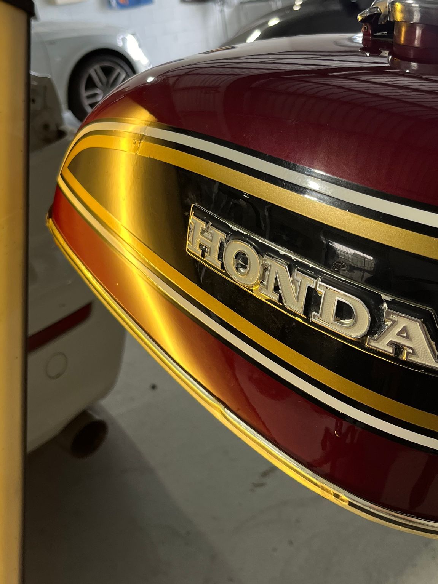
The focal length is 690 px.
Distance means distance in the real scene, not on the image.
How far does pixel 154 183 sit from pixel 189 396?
4.60 ft

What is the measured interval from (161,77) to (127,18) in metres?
6.65

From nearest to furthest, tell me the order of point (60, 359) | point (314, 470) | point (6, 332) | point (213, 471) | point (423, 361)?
point (423, 361) < point (314, 470) < point (6, 332) < point (60, 359) < point (213, 471)

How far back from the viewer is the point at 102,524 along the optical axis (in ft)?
5.14

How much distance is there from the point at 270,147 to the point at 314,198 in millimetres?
68

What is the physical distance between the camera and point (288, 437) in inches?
24.5

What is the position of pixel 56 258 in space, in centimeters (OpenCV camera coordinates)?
(-32, -7, 137)

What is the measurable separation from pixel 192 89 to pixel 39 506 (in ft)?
4.08

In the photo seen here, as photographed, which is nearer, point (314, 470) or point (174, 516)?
point (314, 470)

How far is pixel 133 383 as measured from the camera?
7.04 ft

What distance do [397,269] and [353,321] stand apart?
0.18 ft

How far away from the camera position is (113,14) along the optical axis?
674cm

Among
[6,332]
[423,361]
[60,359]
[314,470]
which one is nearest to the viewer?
[423,361]

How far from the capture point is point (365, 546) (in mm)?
1414

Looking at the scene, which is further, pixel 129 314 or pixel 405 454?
pixel 129 314

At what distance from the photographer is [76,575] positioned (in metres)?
1.45

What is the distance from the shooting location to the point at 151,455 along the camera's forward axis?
1770 mm

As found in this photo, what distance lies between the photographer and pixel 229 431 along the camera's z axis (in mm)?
1926

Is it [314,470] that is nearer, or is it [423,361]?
[423,361]

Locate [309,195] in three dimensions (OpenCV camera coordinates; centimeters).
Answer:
(7, -8, 56)

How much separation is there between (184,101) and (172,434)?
130 centimetres

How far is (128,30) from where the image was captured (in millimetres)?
6058

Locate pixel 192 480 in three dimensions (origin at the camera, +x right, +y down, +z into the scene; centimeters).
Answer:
(-6, 44, 167)
